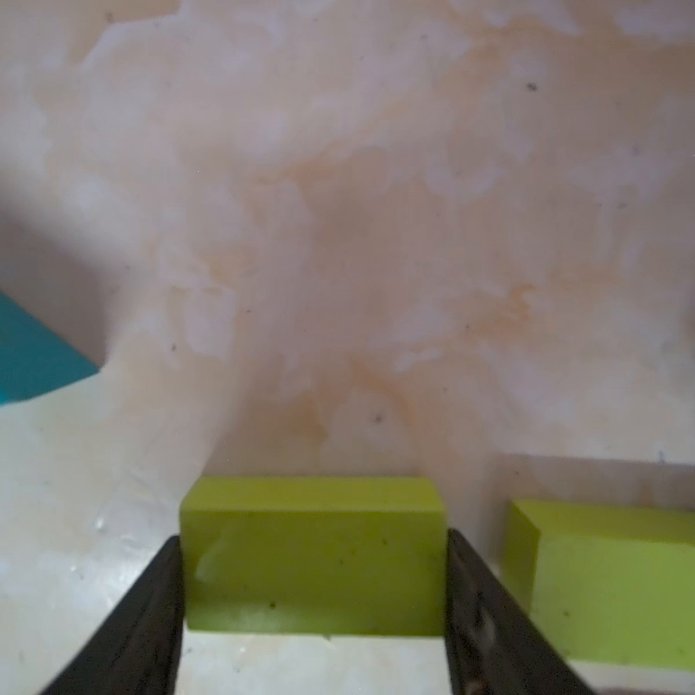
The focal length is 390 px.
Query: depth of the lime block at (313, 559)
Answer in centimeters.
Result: 8.7
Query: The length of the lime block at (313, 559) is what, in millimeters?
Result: 59
